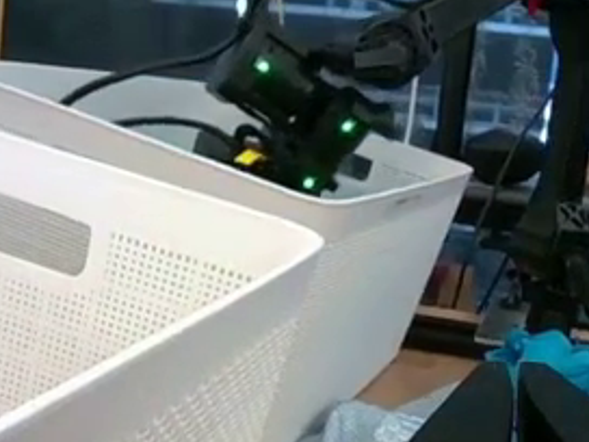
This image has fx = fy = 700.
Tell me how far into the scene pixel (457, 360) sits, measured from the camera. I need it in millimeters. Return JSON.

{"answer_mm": 729}

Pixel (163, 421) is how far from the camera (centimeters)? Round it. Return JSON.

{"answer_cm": 18}

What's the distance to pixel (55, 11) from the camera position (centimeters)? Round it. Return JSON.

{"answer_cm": 309}

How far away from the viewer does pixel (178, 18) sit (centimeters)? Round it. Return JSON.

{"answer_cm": 295}

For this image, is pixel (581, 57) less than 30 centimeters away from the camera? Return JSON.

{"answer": false}

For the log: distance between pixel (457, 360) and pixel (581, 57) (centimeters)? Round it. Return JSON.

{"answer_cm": 33}

